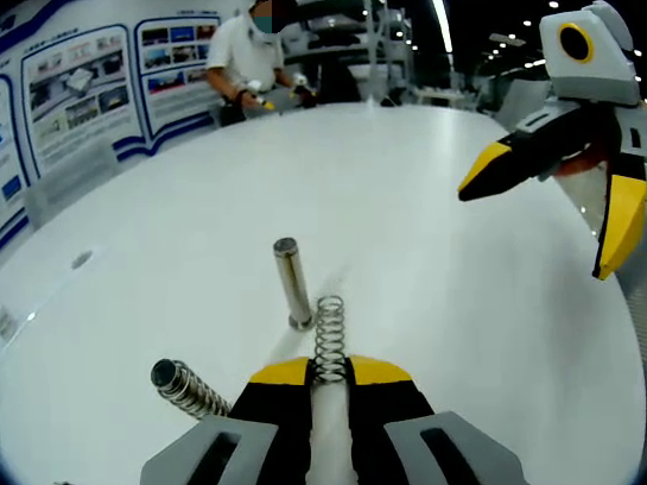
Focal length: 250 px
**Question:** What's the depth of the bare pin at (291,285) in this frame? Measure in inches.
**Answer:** 4.9 inches

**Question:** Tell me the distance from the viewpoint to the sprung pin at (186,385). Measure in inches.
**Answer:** 2.6 inches

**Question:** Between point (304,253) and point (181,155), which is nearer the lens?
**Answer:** point (304,253)

